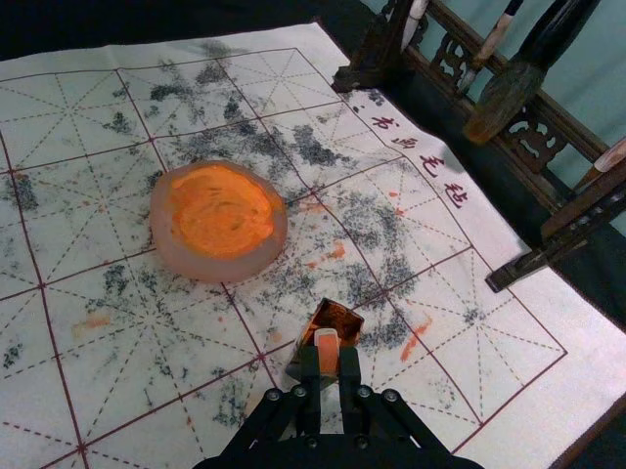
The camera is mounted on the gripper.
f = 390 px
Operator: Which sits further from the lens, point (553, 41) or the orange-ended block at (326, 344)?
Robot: Point (553, 41).
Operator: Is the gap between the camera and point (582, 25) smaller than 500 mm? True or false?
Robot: True.
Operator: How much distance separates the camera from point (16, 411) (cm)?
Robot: ~19.2 cm.
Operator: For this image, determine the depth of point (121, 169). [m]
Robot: ~0.292 m.
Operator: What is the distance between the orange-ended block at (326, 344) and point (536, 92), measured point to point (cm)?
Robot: ~23.4 cm.
